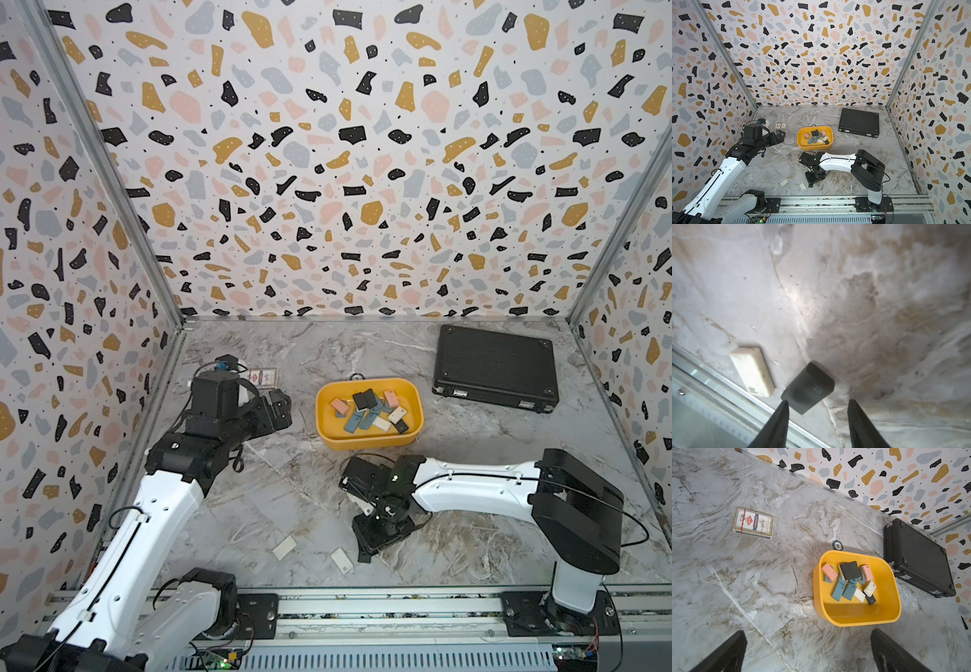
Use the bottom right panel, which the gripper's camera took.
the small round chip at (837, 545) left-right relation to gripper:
Right
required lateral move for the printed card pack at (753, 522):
Left
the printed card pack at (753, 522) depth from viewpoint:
31 centimetres
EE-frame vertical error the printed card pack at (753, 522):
3 centimetres up
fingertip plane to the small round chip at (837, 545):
33 centimetres
